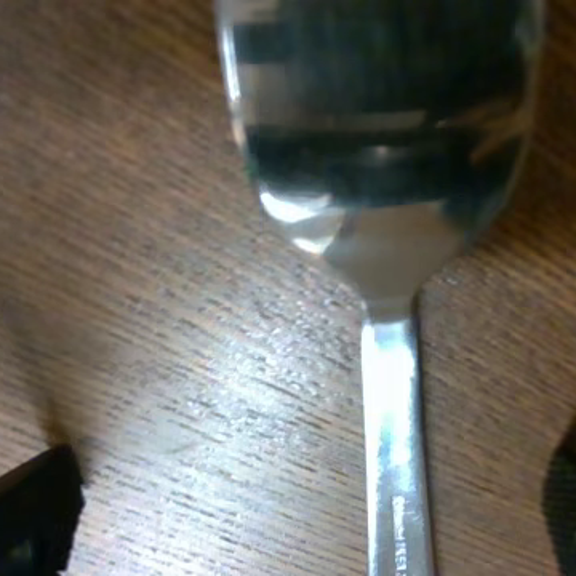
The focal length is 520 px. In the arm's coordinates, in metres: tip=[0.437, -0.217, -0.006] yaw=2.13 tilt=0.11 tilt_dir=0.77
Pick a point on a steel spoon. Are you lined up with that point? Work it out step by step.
Steel spoon: at (380, 87)
Going straight down, the gripper lands at: (304, 472)
Gap right in the picture ≈ 0.007 m
Gap up in the picture ≈ 0.069 m
Picture right, in the arm's axes = (cos(yaw), sin(yaw)) = (cos(2.13), sin(2.13)) = (-0.531, 0.848)
Picture up, in the arm's axes = (-sin(yaw), cos(yaw)) = (-0.848, -0.531)
Move = gap right * picture right + gap up * picture up = 0.007 * (-0.531, 0.848) + 0.069 * (-0.848, -0.531) = (-0.062, -0.031) m
New position = tip + move = (0.437, -0.217) + (-0.062, -0.031) = (0.375, -0.248) m
Length of the move = sqrt((-0.062)^2 + (-0.031)^2) = 0.069 m
Lined up (within 0.02 m)? 0.069 >= 0.02, so no
